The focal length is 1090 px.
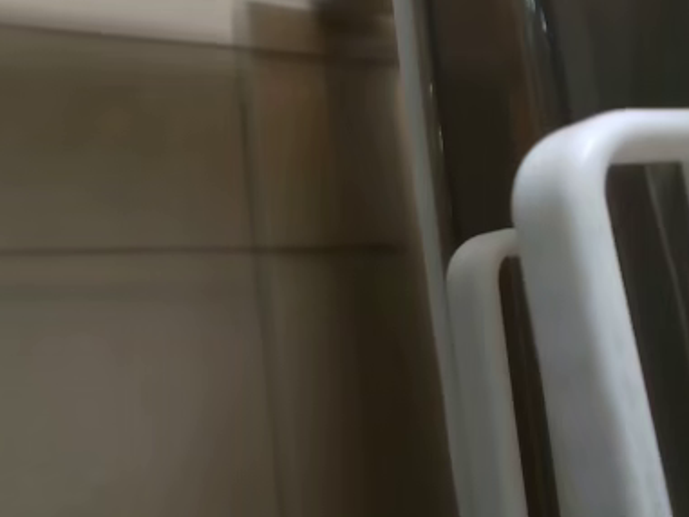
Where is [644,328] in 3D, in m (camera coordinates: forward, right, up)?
(0.207, 0.056, -0.013)

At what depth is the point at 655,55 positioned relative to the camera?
21.8 cm

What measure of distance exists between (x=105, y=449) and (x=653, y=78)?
0.619ft

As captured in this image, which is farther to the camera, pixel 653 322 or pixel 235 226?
pixel 235 226

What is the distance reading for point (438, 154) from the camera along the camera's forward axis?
0.270 meters

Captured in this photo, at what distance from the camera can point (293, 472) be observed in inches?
13.75

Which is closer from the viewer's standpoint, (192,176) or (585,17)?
(585,17)

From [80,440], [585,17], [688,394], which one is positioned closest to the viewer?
[688,394]

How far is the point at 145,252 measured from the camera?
33.4 centimetres

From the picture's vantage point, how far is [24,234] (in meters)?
0.315

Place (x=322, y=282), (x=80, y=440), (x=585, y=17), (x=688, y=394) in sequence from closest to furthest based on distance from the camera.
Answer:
(x=688, y=394)
(x=585, y=17)
(x=80, y=440)
(x=322, y=282)

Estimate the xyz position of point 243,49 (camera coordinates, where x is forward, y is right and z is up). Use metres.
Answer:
(0.362, -0.034, 0.070)

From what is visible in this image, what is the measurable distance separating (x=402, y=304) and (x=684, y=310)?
0.183 metres

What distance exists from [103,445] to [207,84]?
119mm

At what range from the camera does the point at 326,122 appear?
1.229 ft

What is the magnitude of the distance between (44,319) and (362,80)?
14.1 centimetres

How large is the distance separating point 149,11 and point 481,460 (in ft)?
0.649

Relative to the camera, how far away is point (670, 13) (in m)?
0.215

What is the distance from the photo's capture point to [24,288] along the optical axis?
1.028ft

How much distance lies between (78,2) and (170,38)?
0.032m

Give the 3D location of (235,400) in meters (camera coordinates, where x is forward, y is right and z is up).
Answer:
(0.343, -0.034, -0.044)

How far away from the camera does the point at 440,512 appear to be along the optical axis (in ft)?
1.218

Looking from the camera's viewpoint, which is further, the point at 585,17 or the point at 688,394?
the point at 585,17
